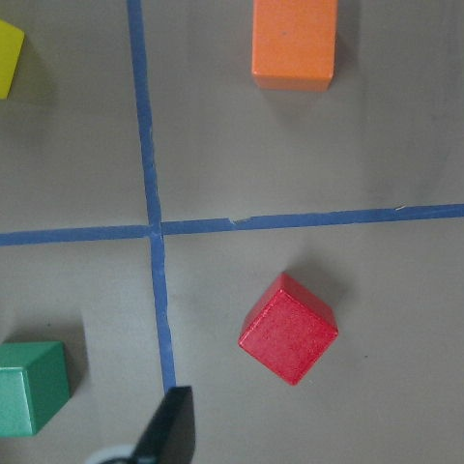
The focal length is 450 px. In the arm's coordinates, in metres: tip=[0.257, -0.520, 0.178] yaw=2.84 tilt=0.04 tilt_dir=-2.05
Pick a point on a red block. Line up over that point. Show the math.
Red block: pixel (288, 331)
Spot straight below the gripper: (311, 303)
Gap right in the image ~ -0.015 m
Gap up in the image ~ -0.015 m
Image right, in the arm's axes = (cos(yaw), sin(yaw)) = (cos(2.84), sin(2.84)) = (-0.955, 0.297)
Image up, in the arm's axes = (-sin(yaw), cos(yaw)) = (-0.297, -0.955)
Move = gap right * image right + gap up * image up = -0.015 * (-0.955, 0.297) + (-0.015) * (-0.297, -0.955) = (0.019, 0.010) m
Target = tip + move = (0.257, -0.520) + (0.019, 0.010) = (0.276, -0.510) m
Length of the move = sqrt(0.019**2 + 0.010**2) = 0.021 m
Lined up already (within 0.02 m)? 0.021 >= 0.02, so no
